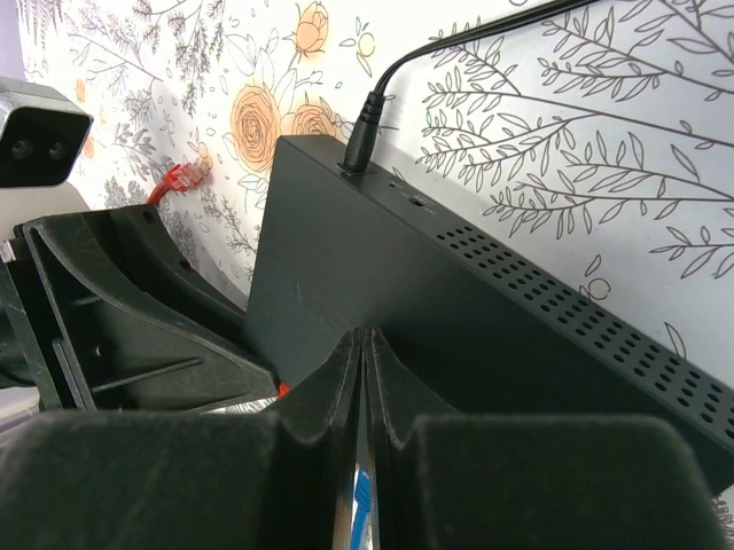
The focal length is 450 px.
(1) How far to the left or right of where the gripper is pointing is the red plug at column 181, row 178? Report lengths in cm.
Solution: 10.6 cm to the left.
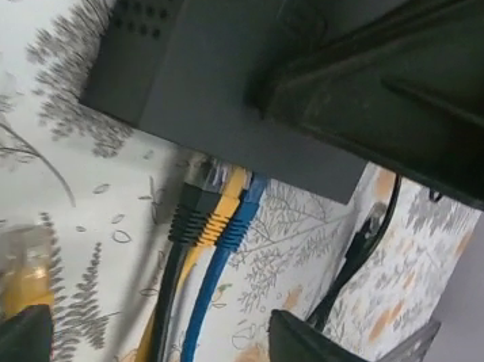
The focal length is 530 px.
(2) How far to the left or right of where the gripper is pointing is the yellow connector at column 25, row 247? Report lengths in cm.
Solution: 4.0 cm to the left.
